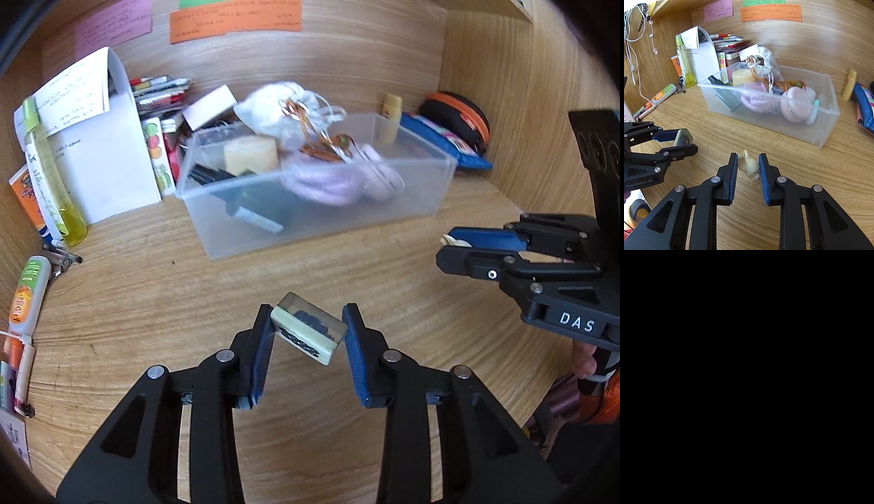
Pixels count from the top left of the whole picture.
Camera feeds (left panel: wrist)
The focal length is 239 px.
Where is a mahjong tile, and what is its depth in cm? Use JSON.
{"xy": [308, 331], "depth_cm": 10.1}
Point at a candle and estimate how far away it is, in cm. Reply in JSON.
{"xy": [250, 153], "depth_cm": 20.1}
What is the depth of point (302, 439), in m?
0.105
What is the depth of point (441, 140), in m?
0.313
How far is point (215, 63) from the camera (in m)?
0.260
